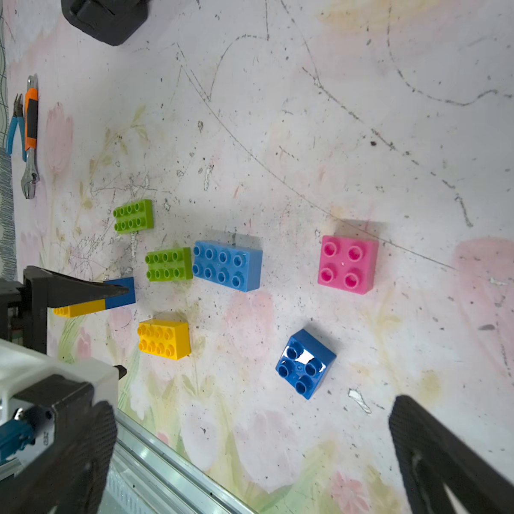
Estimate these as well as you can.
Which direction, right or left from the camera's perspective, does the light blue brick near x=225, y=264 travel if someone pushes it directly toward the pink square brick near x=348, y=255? right
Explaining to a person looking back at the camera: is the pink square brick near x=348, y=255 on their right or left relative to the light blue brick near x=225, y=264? left
